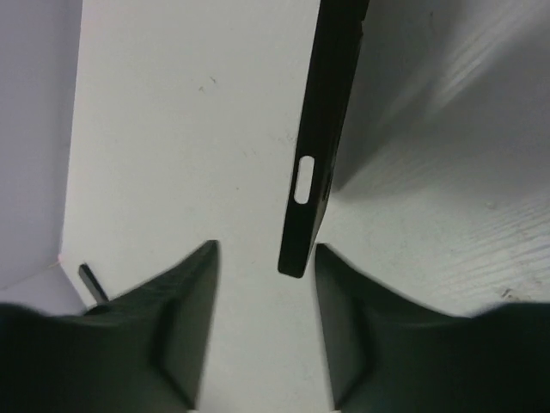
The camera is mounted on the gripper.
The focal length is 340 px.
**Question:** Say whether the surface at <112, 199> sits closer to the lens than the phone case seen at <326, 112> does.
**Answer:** no

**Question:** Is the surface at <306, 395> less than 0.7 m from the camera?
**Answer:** yes

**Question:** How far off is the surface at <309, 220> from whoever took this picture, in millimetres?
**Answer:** 150 mm

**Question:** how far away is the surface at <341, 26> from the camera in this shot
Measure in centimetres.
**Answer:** 11.1 cm

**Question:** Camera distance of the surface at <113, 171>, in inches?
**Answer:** 16.6 in

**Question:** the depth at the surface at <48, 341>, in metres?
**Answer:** 0.039 m

